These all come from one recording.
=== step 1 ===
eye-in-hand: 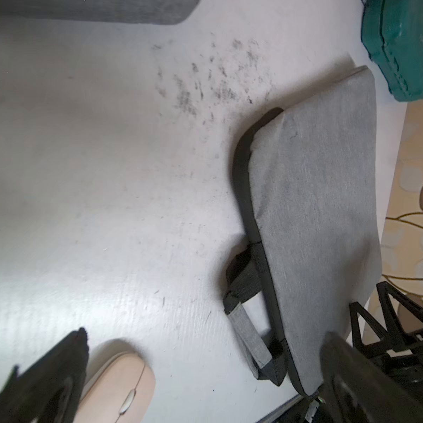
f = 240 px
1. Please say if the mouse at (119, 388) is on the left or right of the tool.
left
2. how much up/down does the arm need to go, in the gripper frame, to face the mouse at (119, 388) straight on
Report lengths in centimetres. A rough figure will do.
down by 10
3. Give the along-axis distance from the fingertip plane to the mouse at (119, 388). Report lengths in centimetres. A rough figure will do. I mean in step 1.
4
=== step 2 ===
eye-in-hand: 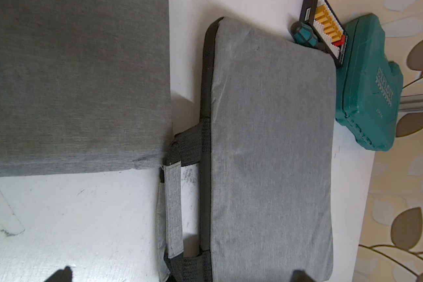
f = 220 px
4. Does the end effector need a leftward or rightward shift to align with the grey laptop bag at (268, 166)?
right
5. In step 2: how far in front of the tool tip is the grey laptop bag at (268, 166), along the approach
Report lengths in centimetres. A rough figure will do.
20
